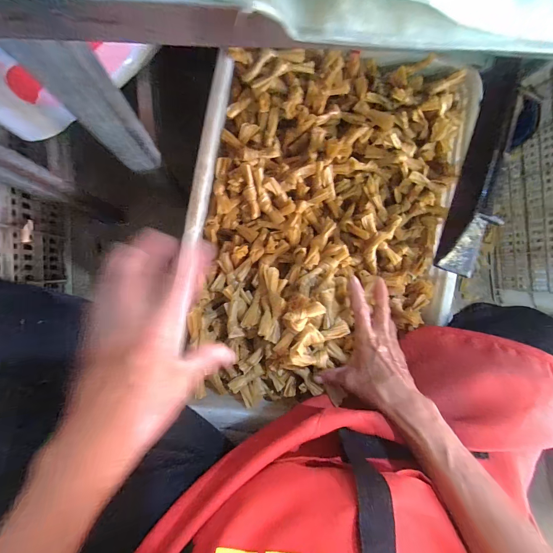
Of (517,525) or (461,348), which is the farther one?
(461,348)

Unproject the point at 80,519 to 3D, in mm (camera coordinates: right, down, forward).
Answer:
(-111, 137, 177)

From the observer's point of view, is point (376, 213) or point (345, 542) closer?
point (345, 542)

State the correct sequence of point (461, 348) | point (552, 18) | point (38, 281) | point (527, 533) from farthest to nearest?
point (38, 281) > point (461, 348) > point (527, 533) > point (552, 18)

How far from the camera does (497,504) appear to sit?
0.259 meters

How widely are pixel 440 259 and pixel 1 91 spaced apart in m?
0.470

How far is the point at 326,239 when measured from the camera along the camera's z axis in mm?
420

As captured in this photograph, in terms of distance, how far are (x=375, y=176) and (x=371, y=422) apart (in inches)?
12.85

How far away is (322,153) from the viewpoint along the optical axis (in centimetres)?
41.9

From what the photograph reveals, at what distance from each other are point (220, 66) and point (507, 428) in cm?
52.0

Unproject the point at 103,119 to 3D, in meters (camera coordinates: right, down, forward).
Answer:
(-0.145, -0.133, 0.256)

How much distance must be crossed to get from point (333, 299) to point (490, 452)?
22.4 centimetres

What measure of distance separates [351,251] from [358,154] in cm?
14.2

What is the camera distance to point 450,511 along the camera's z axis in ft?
0.889

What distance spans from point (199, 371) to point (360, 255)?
0.287m

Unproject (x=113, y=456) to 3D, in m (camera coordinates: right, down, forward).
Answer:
(-0.097, 0.107, 0.185)

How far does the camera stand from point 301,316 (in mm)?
348

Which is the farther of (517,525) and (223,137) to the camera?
(223,137)

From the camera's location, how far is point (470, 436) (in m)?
0.322

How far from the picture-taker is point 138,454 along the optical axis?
19.4cm

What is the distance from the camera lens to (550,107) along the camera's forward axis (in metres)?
0.569

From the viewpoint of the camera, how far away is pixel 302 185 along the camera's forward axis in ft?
1.394

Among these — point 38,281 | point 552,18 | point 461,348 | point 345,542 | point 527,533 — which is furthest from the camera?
point 38,281
